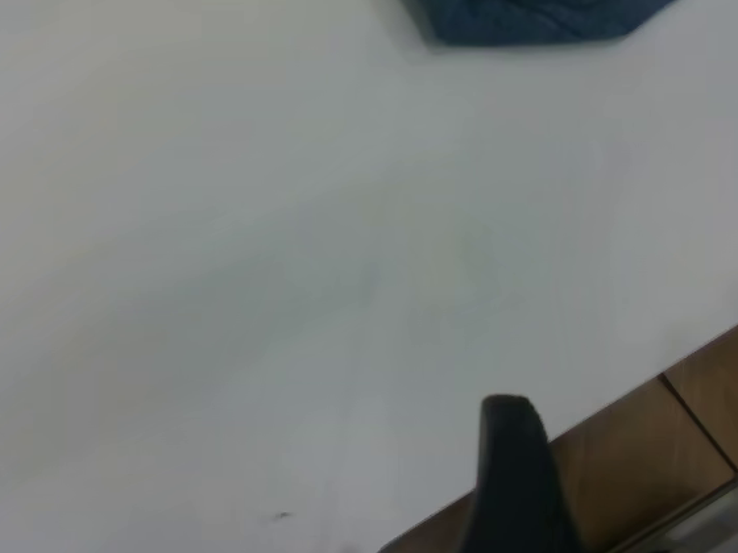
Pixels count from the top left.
the spot at pixel (x=421, y=113) depth estimate:
0.448 metres
the spot at pixel (x=125, y=508) depth estimate:
0.374 metres
the spot at pixel (x=692, y=266) depth estimate:
0.431 metres
the spot at pixel (x=568, y=275) depth estimate:
0.424 metres
the spot at pixel (x=219, y=516) depth estimate:
0.376 metres
the spot at pixel (x=472, y=244) depth estimate:
0.426 metres
